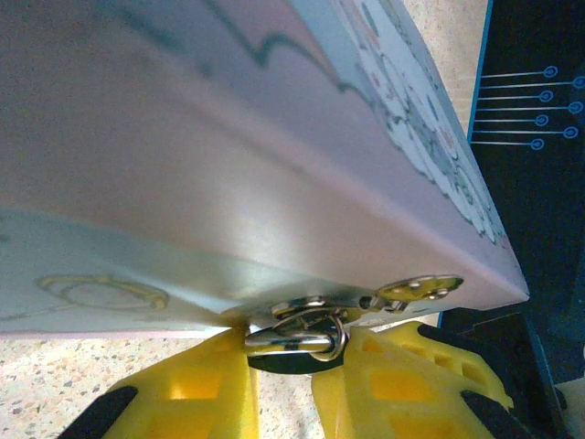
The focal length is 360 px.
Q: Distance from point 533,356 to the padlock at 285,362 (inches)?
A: 4.6
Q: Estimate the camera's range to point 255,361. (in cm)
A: 7.3
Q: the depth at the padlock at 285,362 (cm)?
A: 8.6
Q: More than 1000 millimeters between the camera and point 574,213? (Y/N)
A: N
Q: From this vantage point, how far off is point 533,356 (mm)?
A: 143
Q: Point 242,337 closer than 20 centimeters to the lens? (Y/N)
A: Y
